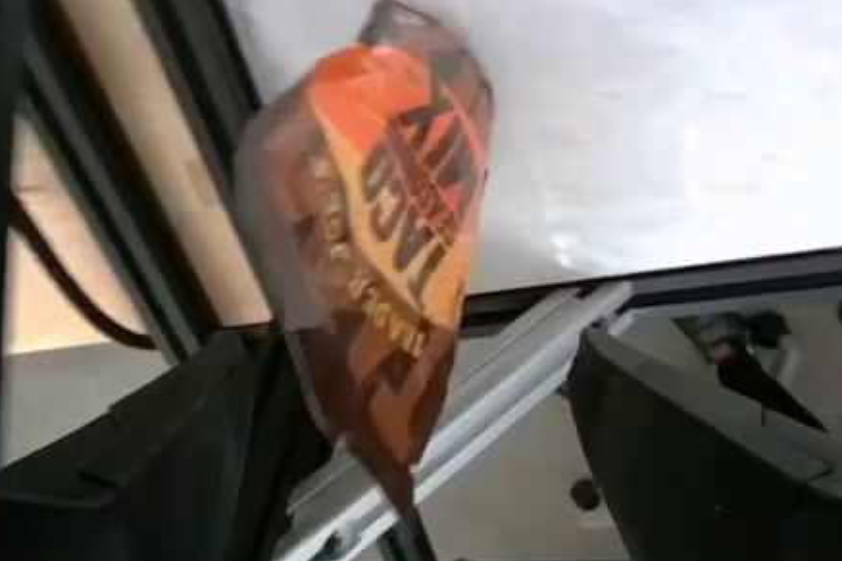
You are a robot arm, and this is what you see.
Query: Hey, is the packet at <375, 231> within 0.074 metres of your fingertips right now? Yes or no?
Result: Yes.
